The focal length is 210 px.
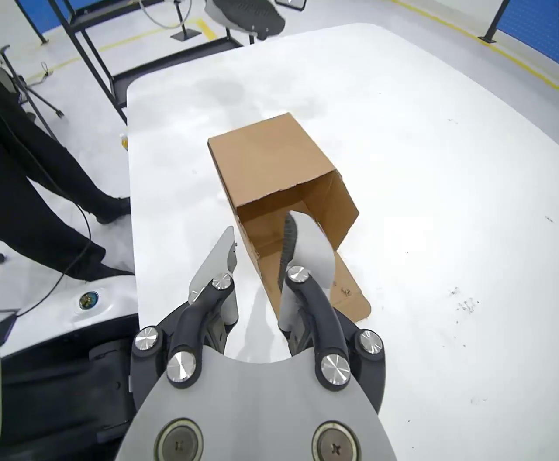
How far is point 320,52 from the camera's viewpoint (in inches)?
15.84

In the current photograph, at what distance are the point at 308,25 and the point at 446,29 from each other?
137.5 centimetres

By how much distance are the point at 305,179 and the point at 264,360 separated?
0.479 ft

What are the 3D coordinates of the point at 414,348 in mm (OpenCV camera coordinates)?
(118, 100, 164)

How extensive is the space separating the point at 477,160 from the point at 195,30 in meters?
2.963

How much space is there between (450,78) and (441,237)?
33.6cm

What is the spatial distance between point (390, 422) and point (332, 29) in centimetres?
67.1

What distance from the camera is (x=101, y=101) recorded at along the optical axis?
160.5cm

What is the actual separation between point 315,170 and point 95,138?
1796mm

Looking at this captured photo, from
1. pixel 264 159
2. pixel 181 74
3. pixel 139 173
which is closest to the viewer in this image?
pixel 264 159

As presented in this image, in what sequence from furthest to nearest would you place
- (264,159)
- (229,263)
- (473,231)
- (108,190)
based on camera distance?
1. (108,190)
2. (473,231)
3. (264,159)
4. (229,263)

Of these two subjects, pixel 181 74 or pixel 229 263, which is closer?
pixel 229 263

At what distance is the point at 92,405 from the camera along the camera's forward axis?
1.395ft

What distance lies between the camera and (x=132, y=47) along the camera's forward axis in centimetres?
209.8

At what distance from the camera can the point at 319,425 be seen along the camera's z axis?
49 millimetres

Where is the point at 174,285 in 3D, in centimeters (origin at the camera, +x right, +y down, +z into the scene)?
(-9.3, 5.8, 20.5)

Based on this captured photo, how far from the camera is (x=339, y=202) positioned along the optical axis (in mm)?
164

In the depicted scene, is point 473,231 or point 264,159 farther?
point 473,231

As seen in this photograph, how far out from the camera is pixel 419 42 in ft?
5.503

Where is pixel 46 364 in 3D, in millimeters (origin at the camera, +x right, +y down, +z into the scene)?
(-495, 307, 432)

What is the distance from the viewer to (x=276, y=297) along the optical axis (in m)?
0.191

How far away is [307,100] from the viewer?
12.95 inches

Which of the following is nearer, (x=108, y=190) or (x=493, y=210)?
(x=493, y=210)
